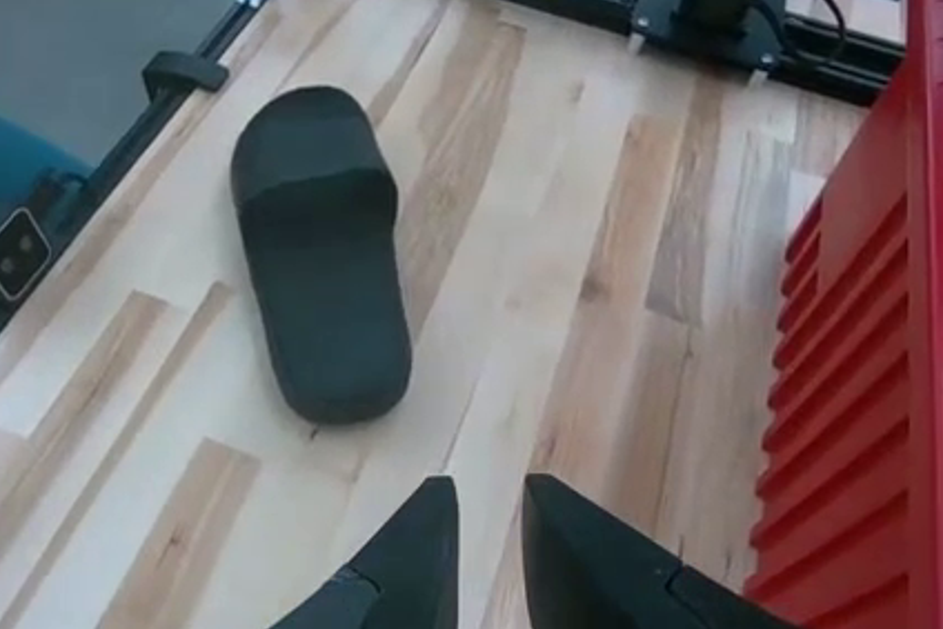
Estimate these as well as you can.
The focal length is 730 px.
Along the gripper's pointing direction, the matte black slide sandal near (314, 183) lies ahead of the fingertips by 13.3 in.
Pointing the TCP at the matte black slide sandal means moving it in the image up.
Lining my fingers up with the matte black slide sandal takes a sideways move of 3.0 in left.
